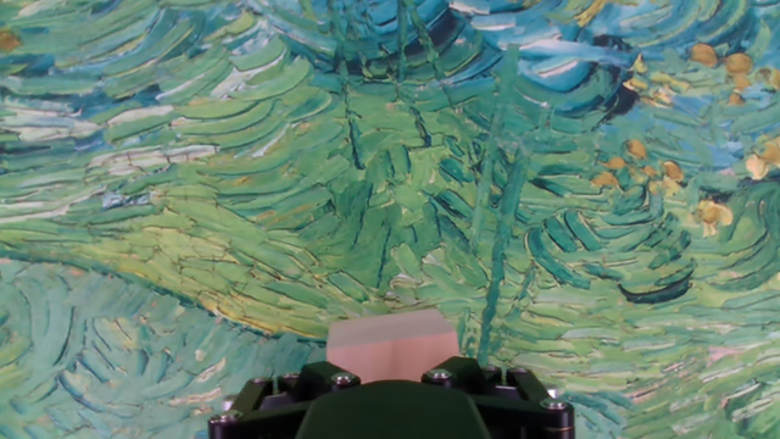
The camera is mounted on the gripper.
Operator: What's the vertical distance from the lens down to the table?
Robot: approx. 29.9 centimetres
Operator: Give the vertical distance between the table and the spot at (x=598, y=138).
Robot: approx. 0.0 centimetres
